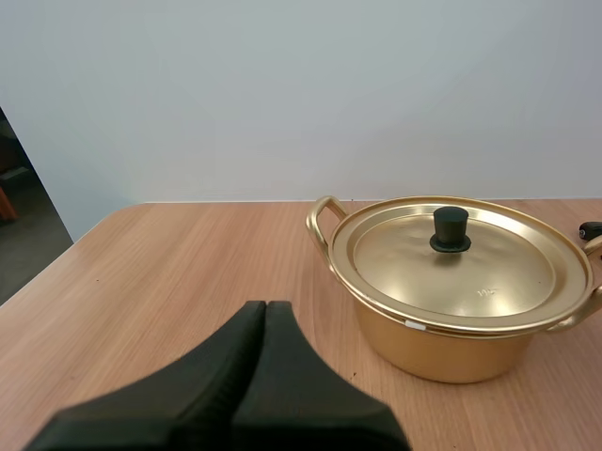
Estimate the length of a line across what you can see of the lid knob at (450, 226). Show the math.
Real size ≈ 3.3 cm
Opposite edges: (450, 206), (450, 252)
Apparent size = 252 − 206 = 46 px
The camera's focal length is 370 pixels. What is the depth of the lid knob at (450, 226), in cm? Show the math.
Depth = focal length × real size ÷ apparent size = 370 × 3.3 ÷ 46 = 26.5 cm
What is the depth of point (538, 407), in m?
0.233
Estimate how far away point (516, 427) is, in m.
0.223
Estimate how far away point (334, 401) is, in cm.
6.2
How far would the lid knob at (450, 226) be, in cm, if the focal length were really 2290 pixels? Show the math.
Depth = focal length × real size ÷ apparent size = 2290 × 3.3 ÷ 46 = 164.3 cm
